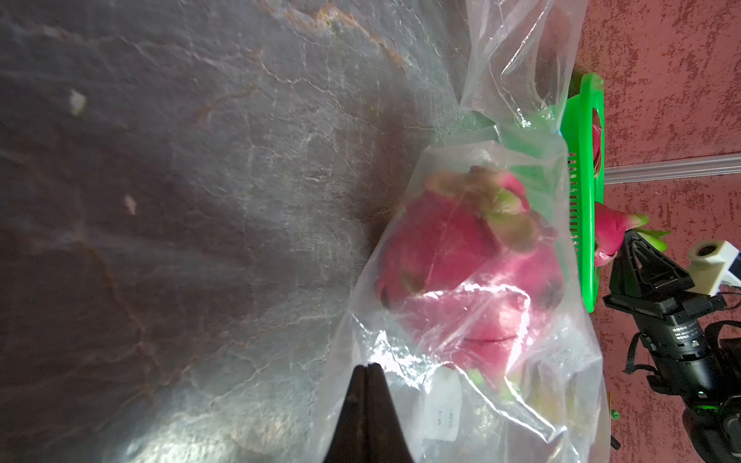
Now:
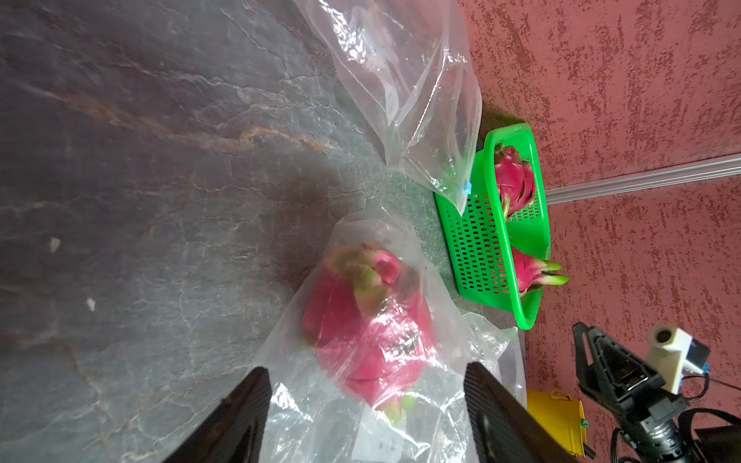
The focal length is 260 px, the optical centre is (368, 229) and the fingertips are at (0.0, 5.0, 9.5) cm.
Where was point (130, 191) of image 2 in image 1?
[183, 51]
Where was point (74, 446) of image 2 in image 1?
[110, 400]
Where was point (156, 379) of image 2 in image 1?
[213, 322]
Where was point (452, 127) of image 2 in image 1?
[560, 54]
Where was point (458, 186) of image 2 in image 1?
[550, 133]
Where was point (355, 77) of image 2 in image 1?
out of view
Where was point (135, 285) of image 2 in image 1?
[188, 189]
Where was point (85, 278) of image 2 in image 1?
[121, 164]
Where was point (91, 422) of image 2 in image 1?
[132, 369]
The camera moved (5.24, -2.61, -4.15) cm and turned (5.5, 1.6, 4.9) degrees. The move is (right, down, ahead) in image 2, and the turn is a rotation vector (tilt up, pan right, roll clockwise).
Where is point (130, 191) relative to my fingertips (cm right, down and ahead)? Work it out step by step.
In image 1: (183, 51)
Lens distortion: small
Without the rotation = (183, 51) rotated by (-5.5, -1.6, -4.9) degrees = (169, 98)
Shift in y = 98 − 191 = -93 px
Pixels from centre = 98 − 229 = -131 px
Depth = (focal length × move down − pixels from centre × move ahead) ÷ shift = (260 × (-2.61) − (-131) × (-4.15)) ÷ (-93) = (-678.6 − 543.65) ÷ (-93) = -1222.25 ÷ (-93) = 13.1 cm
Right of the camera = (x − centre x) × depth ÷ focal length = (130 − 368) × 13.1 ÷ 260 = -12.0 cm
Down from the camera = (y − centre y) × depth ÷ focal length = (191 − 229) × 13.1 ÷ 260 = -1.9 cm
Offset = (right, down, depth) − fingertips = (-12.0, -1.9, 13.1) − (0.0, 5.0, 9.5) = (-12.0, -6.9, 3.6) cm
Between the fingers? no
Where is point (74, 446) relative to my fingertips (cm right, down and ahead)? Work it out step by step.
In image 1: (110, 400)
Lens distortion: small, but non-square pixels can throw off triangulation
Estimated depth ≈ 11.4 cm
Right of the camera ≈ -12.9 cm
Down from the camera ≈ 9.0 cm
Offset = (right, down, depth) − fingertips = (-12.9, 9.0, 11.4) − (0.0, 5.0, 9.5) = (-12.9, 4.0, 1.9) cm
Between the fingers? no
